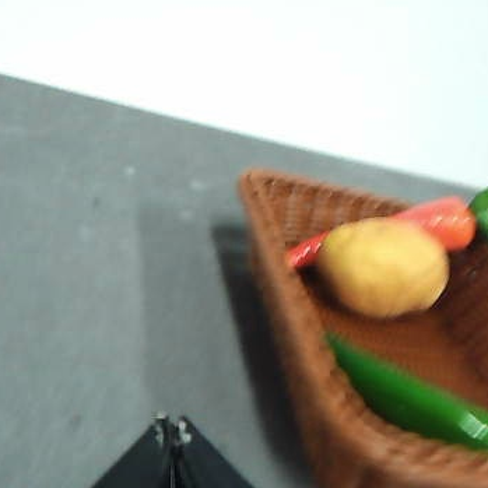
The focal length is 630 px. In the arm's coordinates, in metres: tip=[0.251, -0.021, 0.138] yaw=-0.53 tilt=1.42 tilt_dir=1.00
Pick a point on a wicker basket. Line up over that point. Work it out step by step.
Wicker basket: at (372, 469)
Where the gripper would land: below the image
Offset right in the image ≈ 0.100 m
Offset up in the image ≈ 0.088 m
Image right, in the arm's axes = (cos(yaw), sin(yaw)) = (cos(-0.53), sin(-0.53)) = (0.863, -0.506)
Image up, in the arm's axes = (-sin(yaw), cos(yaw)) = (0.506, 0.863)
Move = offset right * image right + offset up * image up = 0.100 * (0.863, -0.506) + 0.088 * (0.506, 0.863) = (0.131, 0.025) m
Goal = tip + move = (0.251, -0.021) + (0.131, 0.025) = (0.382, 0.004) m
Length of the move = sqrt(0.131^2 + 0.025^2) = 0.133 m
Lined up already (within 0.02 m)? 0.133 >= 0.02, so no
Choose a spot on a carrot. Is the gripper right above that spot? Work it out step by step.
Carrot: at (442, 224)
Where the gripper would land: below the image
Offset right in the image ≈ 0.210 m
Offset up in the image ≈ 0.333 m
Image right, in the arm's axes = (cos(yaw), sin(yaw)) = (cos(-0.53), sin(-0.53)) = (0.863, -0.506)
Image up, in the arm's axes = (-sin(yaw), cos(yaw)) = (0.506, 0.863)
Move = offset right * image right + offset up * image up = 0.210 * (0.863, -0.506) + 0.333 * (0.506, 0.863) = (0.350, 0.181) m
Goal = tip + move = (0.251, -0.021) + (0.350, 0.181) = (0.601, 0.160) m
Length of the move = sqrt(0.350^2 + 0.181^2) = 0.394 m
Lined up (within 0.02 m)? 0.394 >= 0.02, so no
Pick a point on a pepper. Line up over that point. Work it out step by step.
Pepper: at (442, 408)
Where the gripper would land: below the image
Offset right in the image ≈ 0.160 m
Offset up in the image ≈ 0.154 m
Image right, in the arm's axes = (cos(yaw), sin(yaw)) = (cos(-0.53), sin(-0.53)) = (0.863, -0.506)
Image up, in the arm's axes = (-sin(yaw), cos(yaw)) = (0.506, 0.863)
Move = offset right * image right + offset up * image up = 0.160 * (0.863, -0.506) + 0.154 * (0.506, 0.863) = (0.216, 0.052) m
Goal = tip + move = (0.251, -0.021) + (0.216, 0.052) = (0.467, 0.031) m
Length of the move = sqrt(0.216^2 + 0.052^2) = 0.222 m
Lined up already (within 0.02 m)? 0.222 >= 0.02, so no
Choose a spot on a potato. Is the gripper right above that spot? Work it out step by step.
Potato: at (385, 266)
Where the gripper would land: below the image
Offset right in the image ≈ 0.153 m
Offset up in the image ≈ 0.268 m
Image right, in the arm's axes = (cos(yaw), sin(yaw)) = (cos(-0.53), sin(-0.53)) = (0.863, -0.506)
Image up, in the arm's axes = (-sin(yaw), cos(yaw)) = (0.506, 0.863)
Move = offset right * image right + offset up * image up = 0.153 * (0.863, -0.506) + 0.268 * (0.506, 0.863) = (0.268, 0.154) m
Goal = tip + move = (0.251, -0.021) + (0.268, 0.154) = (0.519, 0.133) m
Length of the move = sqrt(0.268^2 + 0.154^2) = 0.309 m
Lined up (within 0.02 m)? 0.309 >= 0.02, so no
